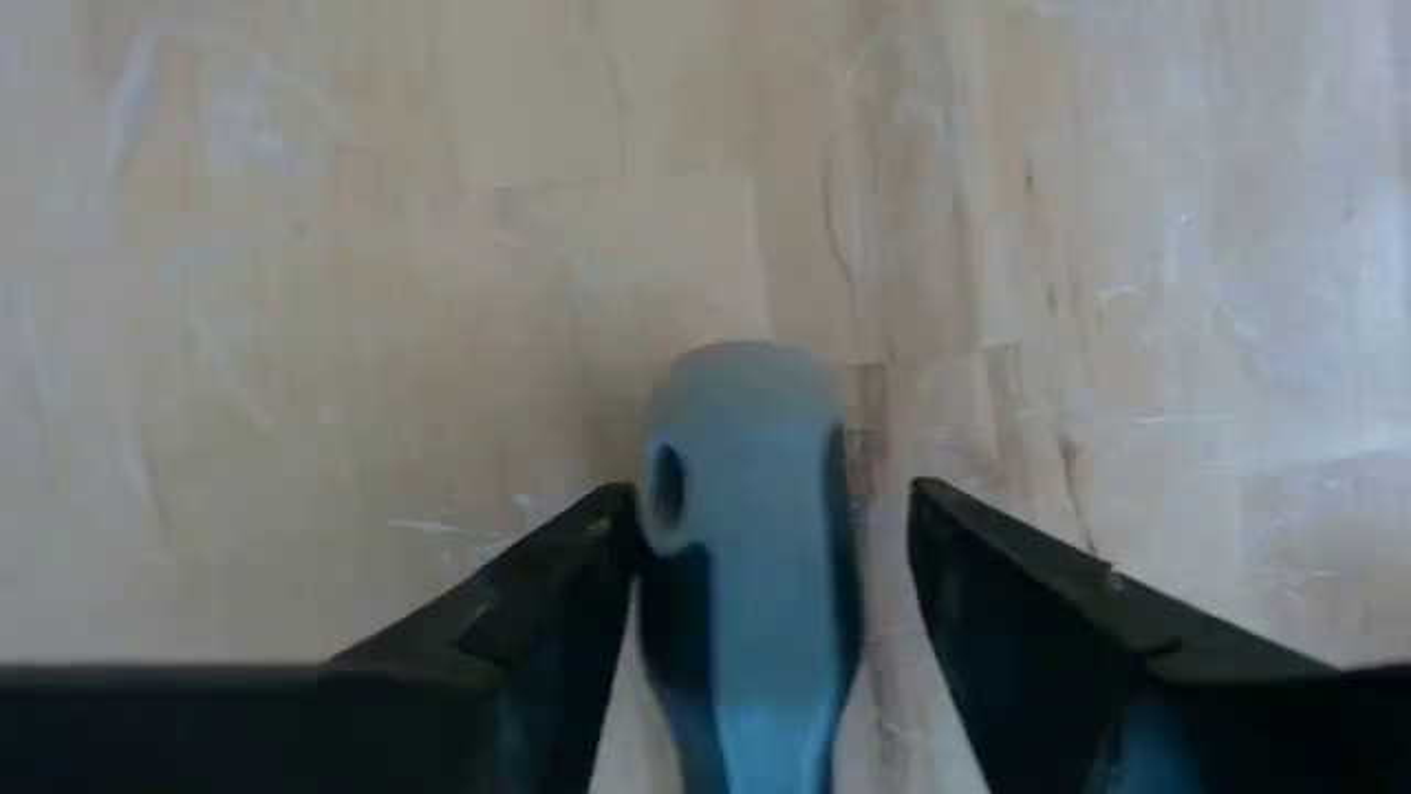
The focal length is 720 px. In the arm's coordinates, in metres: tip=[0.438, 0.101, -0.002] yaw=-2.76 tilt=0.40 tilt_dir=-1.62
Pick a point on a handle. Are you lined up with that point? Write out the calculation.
Handle: pixel (746, 550)
Spot straight below the gripper: (771, 513)
Error right in the picture: about -0.007 m
Error up in the picture: about -0.002 m
Picture right, in the arm's axes = (cos(yaw), sin(yaw)) = (cos(-2.76), sin(-2.76)) = (-0.928, -0.372)
Picture up, in the arm's axes = (-sin(yaw), cos(yaw)) = (0.372, -0.928)
Move = error right * picture right + error up * picture up = -0.007 * (-0.928, -0.372) + (-0.002) * (0.372, -0.928) = (0.006, 0.004) m
Goal = tip + move = (0.438, 0.101) + (0.006, 0.004) = (0.444, 0.105) m
Length of the move = sqrt(0.006^2 + 0.004^2) = 0.007 m
Lined up (within 0.02 m)? 0.007 < 0.02, so yes
